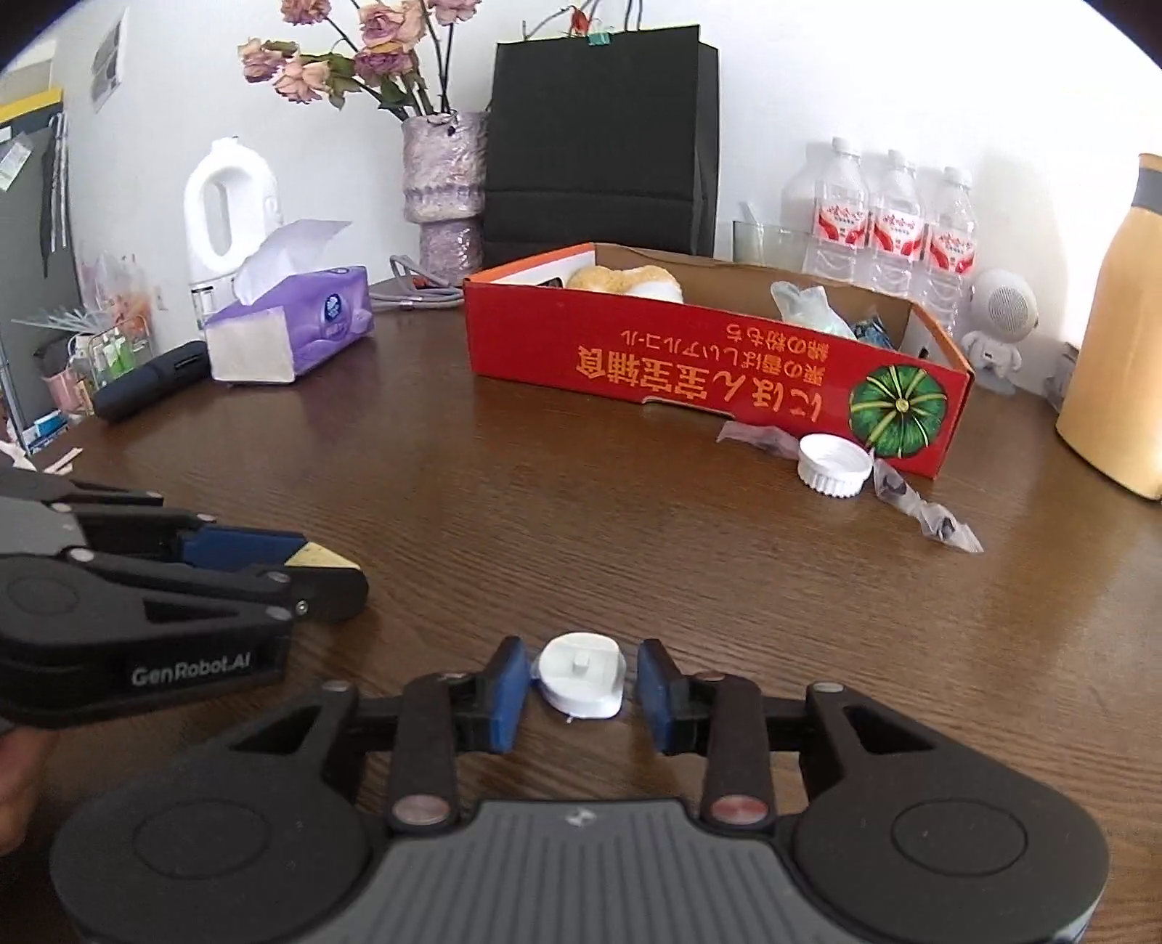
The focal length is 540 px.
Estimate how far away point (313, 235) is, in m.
0.381
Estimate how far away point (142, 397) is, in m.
0.353
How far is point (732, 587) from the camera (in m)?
0.203
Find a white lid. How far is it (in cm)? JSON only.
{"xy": [579, 670], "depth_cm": 15.2}
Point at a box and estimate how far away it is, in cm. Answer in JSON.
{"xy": [720, 352], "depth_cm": 28.9}
